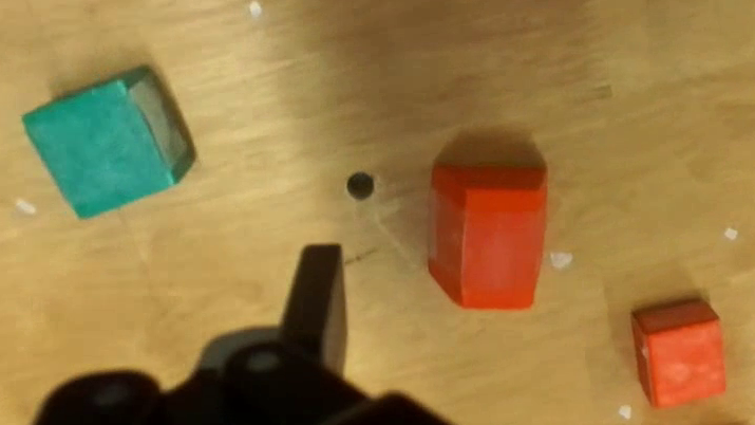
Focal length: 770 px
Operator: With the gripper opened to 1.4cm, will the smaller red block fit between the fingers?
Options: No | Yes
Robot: No
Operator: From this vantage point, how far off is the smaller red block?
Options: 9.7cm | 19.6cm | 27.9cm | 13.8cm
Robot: 27.9cm
